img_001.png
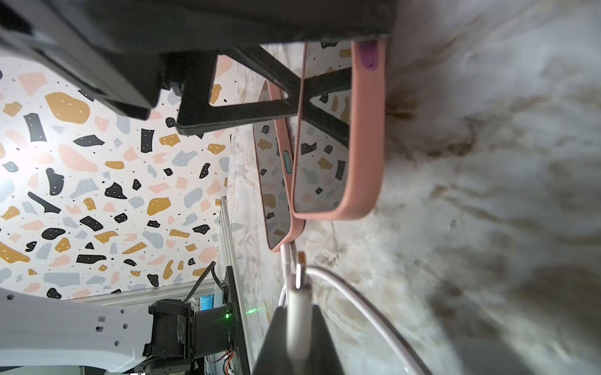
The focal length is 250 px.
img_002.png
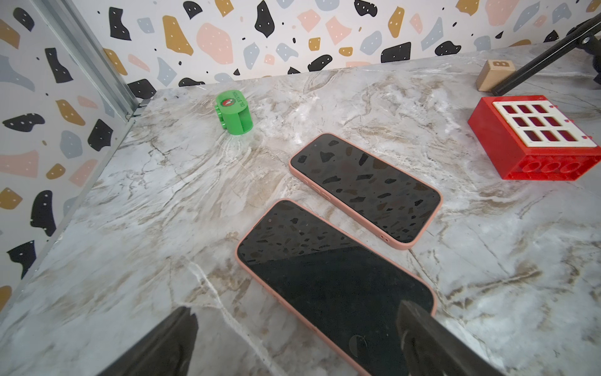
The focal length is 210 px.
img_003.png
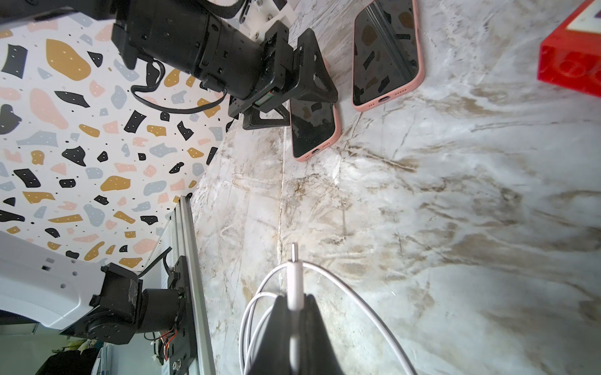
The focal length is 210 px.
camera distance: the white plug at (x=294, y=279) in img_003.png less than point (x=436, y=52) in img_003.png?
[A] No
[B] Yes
B
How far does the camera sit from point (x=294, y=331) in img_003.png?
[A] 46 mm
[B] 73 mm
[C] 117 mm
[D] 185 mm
B
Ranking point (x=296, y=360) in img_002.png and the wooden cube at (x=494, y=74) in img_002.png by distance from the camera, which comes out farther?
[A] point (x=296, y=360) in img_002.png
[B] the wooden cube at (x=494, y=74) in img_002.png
B
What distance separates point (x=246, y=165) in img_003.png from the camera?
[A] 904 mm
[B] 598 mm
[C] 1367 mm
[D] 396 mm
D
